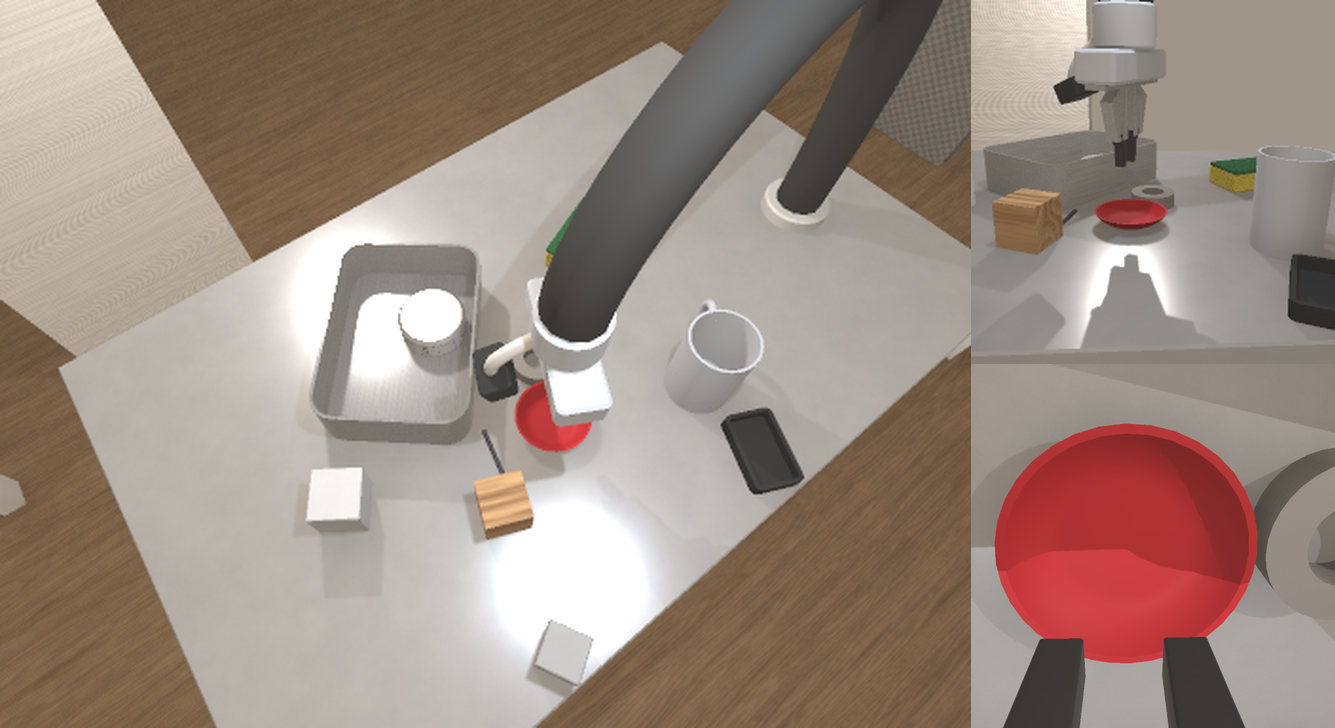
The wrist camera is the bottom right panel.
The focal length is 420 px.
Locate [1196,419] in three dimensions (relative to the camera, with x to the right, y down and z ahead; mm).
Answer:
(15, -44, 146)

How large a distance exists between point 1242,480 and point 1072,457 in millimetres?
63

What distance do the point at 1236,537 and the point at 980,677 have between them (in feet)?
0.409

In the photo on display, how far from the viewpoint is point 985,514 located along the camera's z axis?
152 mm

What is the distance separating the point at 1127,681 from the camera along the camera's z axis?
0.623 feet

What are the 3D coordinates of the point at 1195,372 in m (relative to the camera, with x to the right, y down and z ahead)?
(0.014, -0.057, 0.140)

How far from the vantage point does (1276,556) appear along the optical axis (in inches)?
5.89

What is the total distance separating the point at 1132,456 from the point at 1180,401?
2.5cm

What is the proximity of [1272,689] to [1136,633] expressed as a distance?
3.06 inches

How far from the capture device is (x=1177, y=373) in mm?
140

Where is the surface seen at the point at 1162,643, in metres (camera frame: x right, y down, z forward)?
(0.003, 0.038, 0.165)

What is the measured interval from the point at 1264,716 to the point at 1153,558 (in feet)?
0.343

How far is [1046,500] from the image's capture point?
145 millimetres

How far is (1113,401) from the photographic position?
0.462 feet

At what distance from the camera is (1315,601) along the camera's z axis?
15.9 cm

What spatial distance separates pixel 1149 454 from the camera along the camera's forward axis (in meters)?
0.140

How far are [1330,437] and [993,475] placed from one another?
0.121 m

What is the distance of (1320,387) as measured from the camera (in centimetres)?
14.7
